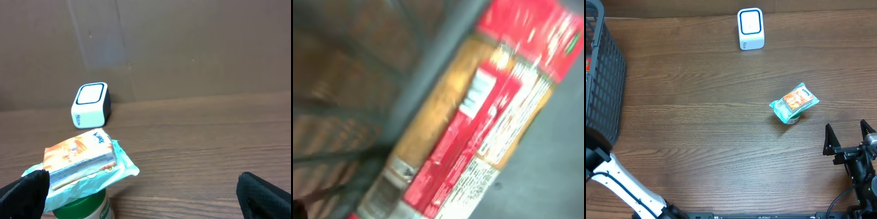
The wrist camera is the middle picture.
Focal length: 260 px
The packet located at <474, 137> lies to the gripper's right.
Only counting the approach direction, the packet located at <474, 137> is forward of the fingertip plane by 4 inches.
